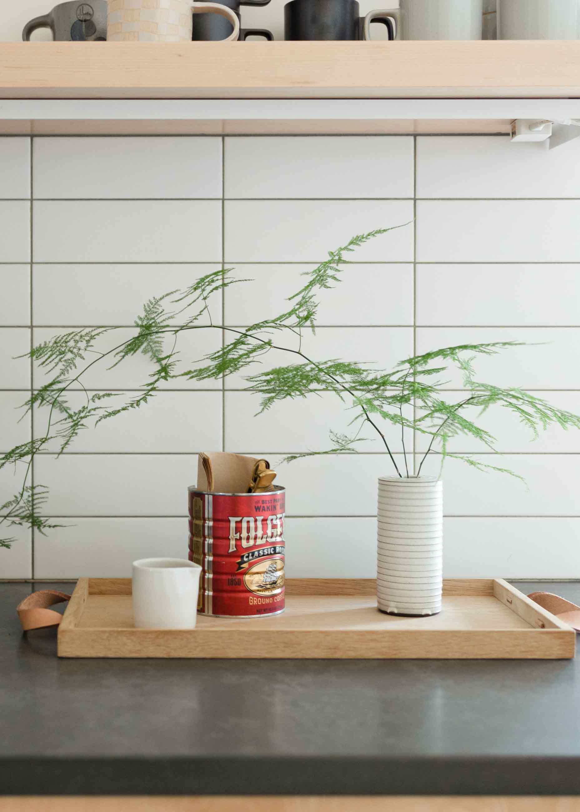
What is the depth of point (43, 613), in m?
1.013
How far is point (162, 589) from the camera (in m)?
0.949
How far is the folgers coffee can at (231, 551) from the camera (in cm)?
103.0
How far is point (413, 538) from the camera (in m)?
1.058
